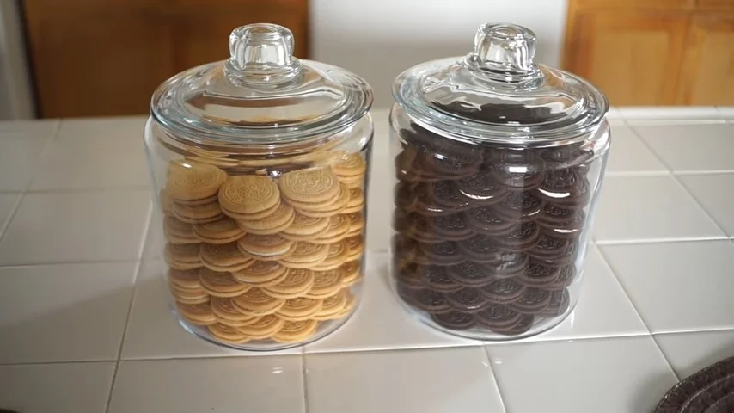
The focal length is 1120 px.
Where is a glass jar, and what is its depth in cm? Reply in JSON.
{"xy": [260, 192], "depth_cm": 85.2}
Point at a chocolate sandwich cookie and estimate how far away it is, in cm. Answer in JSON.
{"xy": [565, 188], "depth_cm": 86.8}
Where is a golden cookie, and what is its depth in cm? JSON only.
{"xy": [248, 194], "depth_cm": 85.0}
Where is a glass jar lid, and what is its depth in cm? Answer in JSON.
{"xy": [260, 94], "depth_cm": 86.6}
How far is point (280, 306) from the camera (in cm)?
88.6
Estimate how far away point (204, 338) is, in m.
0.923
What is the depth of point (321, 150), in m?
0.883
